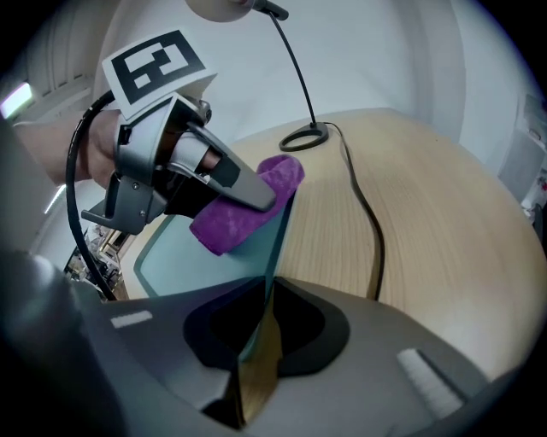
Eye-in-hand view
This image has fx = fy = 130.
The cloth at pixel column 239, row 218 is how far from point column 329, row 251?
88 mm
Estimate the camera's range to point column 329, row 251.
112 mm
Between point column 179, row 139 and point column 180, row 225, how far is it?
231 mm
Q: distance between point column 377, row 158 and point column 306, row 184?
138 mm
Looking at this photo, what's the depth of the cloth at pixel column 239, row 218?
114 mm
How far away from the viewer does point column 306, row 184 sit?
193 mm
